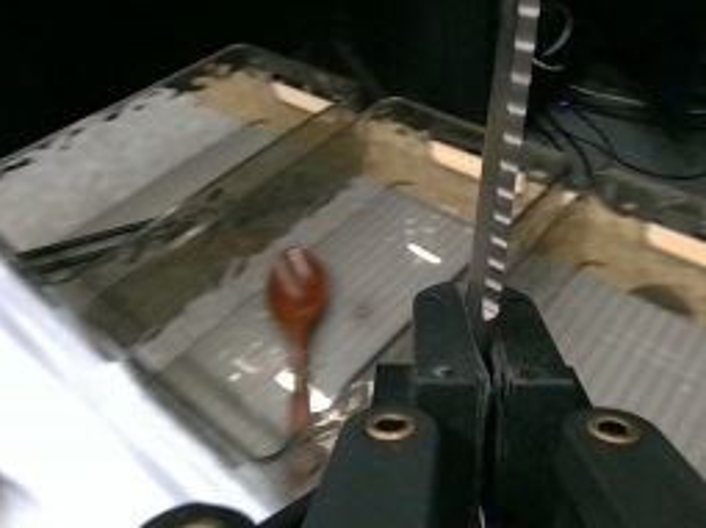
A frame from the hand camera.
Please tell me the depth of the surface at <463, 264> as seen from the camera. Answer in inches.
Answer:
16.3 in
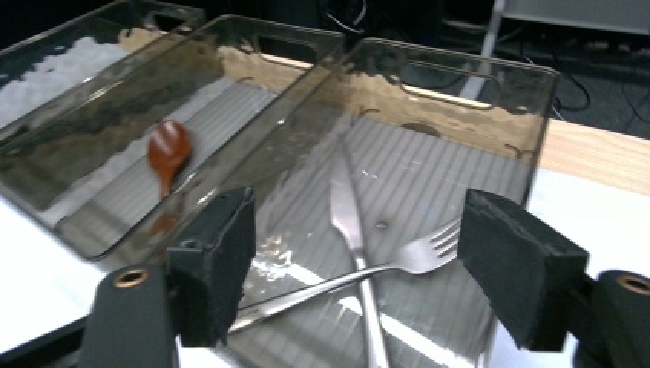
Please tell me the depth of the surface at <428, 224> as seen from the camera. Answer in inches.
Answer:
9.8 in
